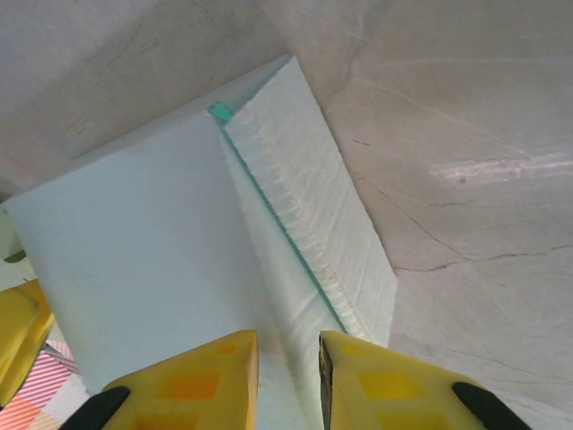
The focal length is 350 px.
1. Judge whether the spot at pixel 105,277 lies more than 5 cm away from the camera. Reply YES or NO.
YES
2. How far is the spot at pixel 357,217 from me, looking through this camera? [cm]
12.5
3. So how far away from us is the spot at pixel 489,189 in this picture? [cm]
10.9
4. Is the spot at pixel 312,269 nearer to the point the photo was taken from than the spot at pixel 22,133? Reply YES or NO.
YES
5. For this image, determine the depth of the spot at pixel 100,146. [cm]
17.3
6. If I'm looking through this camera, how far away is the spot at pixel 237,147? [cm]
8.8
